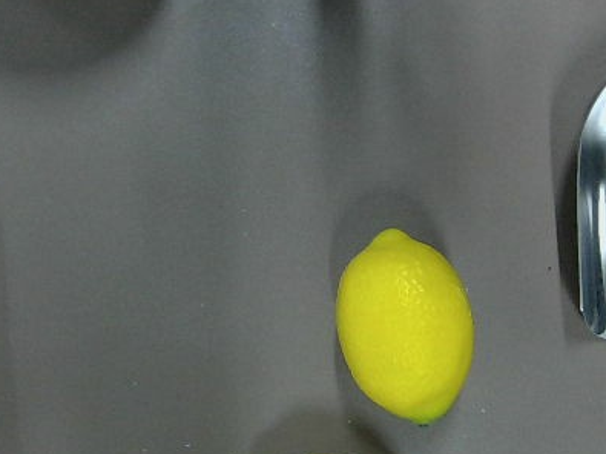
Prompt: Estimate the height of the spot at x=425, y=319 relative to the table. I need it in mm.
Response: roughly 61 mm

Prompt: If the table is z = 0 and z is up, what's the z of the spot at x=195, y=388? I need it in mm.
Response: roughly 0 mm

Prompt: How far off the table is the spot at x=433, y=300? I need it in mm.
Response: roughly 59 mm

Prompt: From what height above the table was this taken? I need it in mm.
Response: roughly 375 mm

